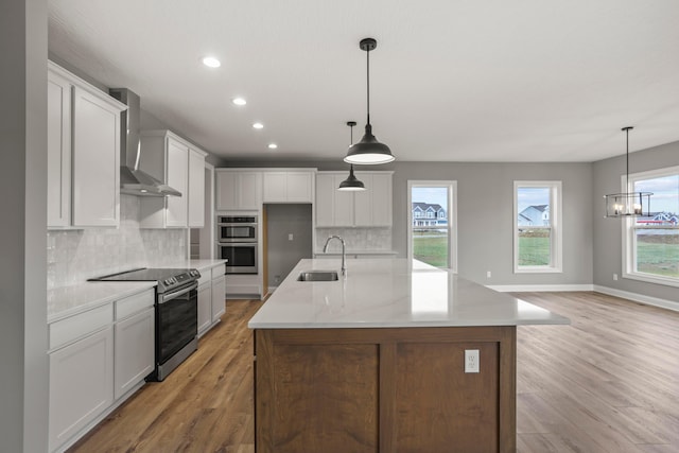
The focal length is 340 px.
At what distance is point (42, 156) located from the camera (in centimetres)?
168

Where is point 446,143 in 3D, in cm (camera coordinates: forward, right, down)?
(530, 167, -129)

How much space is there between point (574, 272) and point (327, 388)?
7009 mm

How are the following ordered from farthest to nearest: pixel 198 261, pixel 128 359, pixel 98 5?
pixel 198 261, pixel 128 359, pixel 98 5

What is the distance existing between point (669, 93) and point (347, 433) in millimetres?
4257

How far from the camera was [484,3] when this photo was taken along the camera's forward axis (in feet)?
6.44

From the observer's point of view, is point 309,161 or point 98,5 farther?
point 309,161

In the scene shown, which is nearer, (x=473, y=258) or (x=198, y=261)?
(x=198, y=261)

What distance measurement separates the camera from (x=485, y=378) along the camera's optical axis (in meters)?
1.69

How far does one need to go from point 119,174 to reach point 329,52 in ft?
6.55

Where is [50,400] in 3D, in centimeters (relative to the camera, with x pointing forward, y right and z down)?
(182, -155, 93)

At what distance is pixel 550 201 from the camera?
6.93 m

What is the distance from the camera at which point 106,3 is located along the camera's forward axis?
6.47 ft

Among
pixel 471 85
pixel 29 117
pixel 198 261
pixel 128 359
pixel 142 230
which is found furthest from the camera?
pixel 198 261

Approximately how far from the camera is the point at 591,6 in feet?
6.53

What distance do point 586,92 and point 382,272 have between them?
8.64ft

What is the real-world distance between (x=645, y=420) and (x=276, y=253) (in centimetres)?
550

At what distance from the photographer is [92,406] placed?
2158mm

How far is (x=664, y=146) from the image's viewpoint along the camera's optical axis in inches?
210

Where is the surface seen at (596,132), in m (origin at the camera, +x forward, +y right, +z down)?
(4.64, 3.52, -1.29)

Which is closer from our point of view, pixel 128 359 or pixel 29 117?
pixel 29 117

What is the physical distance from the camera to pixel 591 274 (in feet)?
22.4

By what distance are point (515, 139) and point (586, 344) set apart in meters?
2.90
